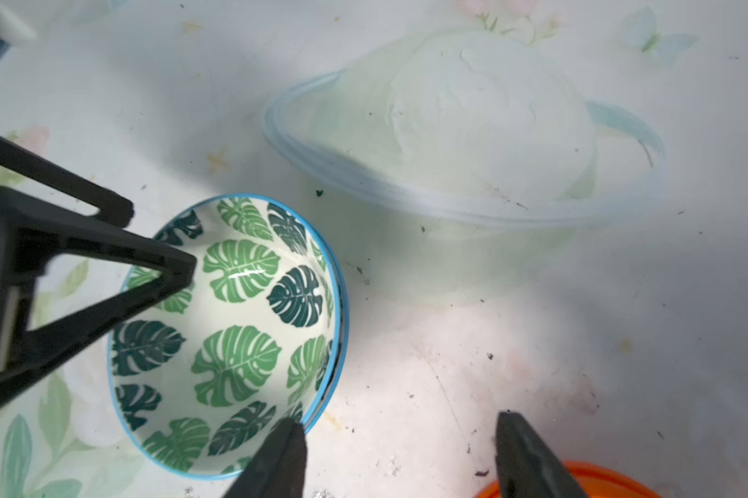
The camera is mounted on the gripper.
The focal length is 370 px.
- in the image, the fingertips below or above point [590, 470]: Above.
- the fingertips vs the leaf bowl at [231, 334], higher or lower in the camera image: Lower.
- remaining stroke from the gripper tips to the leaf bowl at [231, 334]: 10.3 centimeters.
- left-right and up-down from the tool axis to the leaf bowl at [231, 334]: Left: 9.4 centimeters, down: 6.9 centimeters.
